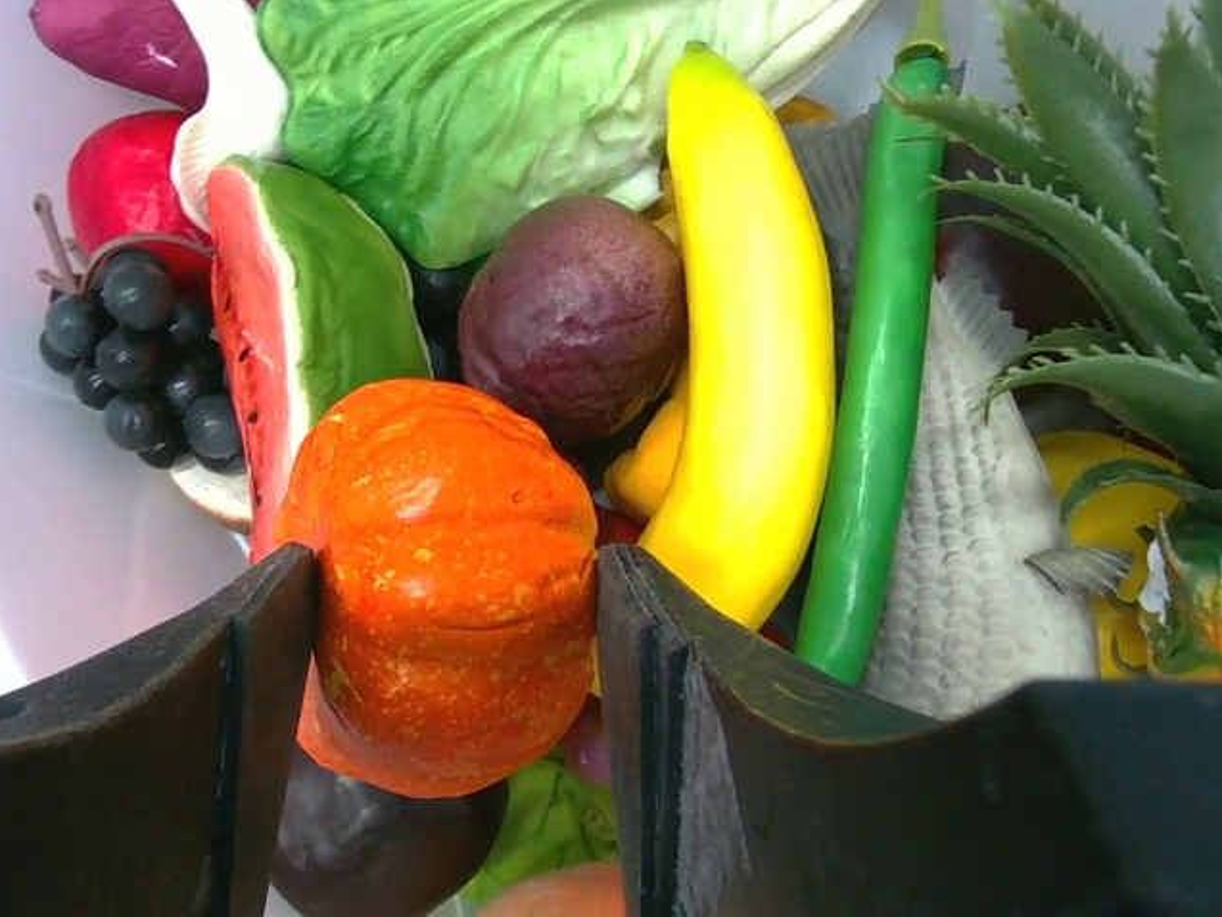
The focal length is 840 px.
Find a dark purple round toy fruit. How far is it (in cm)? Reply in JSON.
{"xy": [574, 313], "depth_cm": 18.4}
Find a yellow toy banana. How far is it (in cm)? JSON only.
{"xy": [752, 323], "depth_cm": 17.6}
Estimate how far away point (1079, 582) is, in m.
0.166
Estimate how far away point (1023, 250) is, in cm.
18.0
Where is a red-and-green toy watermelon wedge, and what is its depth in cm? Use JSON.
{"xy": [305, 284], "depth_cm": 19.5}
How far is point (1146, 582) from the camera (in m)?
0.162
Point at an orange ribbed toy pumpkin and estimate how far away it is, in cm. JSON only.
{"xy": [438, 478], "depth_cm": 13.4}
